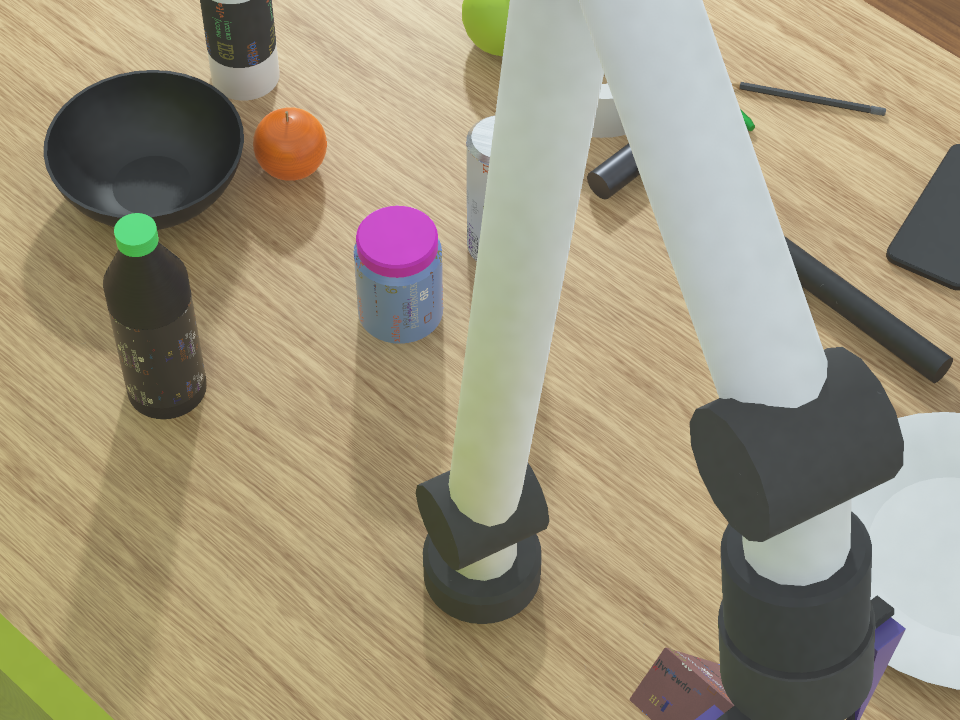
(1) Camera distance of the bowl at pixel <144, 147> (feet)? Roughly is fine. Answer in a sentence.
Solution: Judging by eye, the bowl at pixel <144, 147> is 6 feet from the camera.
(2) Which is farther away in this picture, the bottle at pixel <153, 322> or the pencil at pixel <810, 98>? Answer in a sentence.
Solution: Comparing how far the bottle at pixel <153, 322> and the pencil at pixel <810, 98> are from the camera, the farther is the pencil.
(3) I want to know how far point <467, 503> is from the camera. Report lengths in feet. Roughly is fine. Tell me briefly.
Solution: Measured from the camera, point <467, 503> is 5 feet away.
